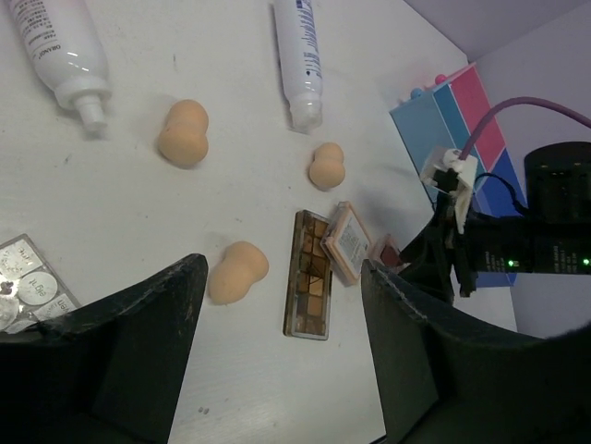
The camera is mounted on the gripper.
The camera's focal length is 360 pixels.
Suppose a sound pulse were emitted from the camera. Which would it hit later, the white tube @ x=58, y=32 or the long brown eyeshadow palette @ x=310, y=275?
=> The long brown eyeshadow palette.
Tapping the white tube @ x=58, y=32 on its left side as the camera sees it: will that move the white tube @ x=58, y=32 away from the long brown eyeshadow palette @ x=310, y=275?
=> No.
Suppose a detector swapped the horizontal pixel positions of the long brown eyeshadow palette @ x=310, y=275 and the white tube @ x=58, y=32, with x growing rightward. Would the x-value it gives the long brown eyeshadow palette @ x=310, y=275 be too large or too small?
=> Too small.
